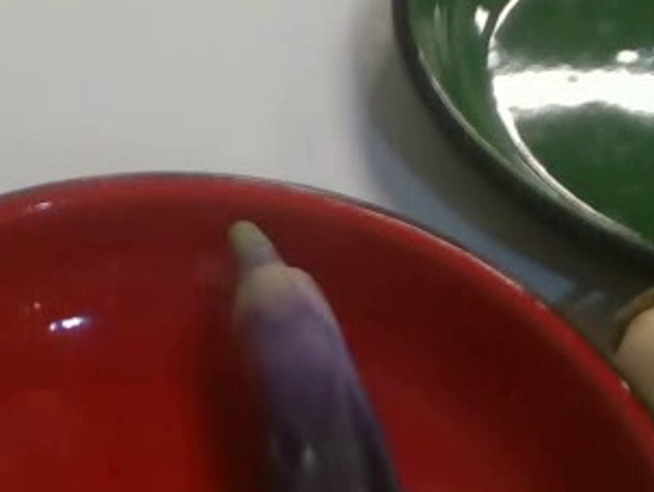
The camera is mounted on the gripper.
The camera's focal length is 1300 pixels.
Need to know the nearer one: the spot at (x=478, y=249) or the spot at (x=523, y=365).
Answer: the spot at (x=523, y=365)
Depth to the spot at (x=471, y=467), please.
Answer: 33.3 cm
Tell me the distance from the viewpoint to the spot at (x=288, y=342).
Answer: 31.6 cm
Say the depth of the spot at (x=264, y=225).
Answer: 34.9 cm
